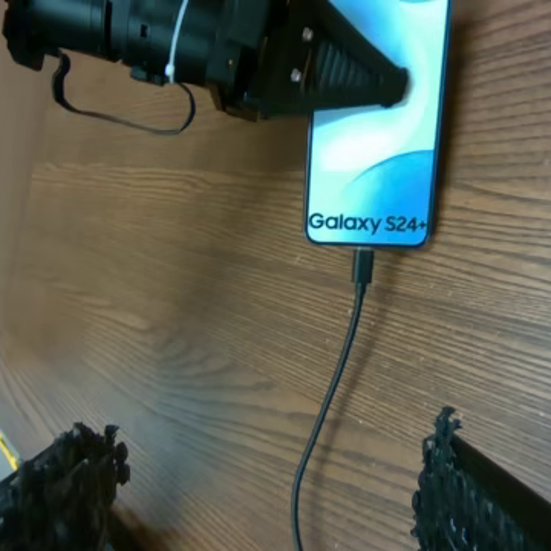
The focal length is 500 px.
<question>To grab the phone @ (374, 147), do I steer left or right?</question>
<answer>Right, as far as I can tell.</answer>
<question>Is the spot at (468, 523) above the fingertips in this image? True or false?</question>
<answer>False.</answer>
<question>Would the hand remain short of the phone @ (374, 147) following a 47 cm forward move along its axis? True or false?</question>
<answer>False</answer>
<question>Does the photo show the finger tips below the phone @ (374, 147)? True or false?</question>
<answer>True.</answer>
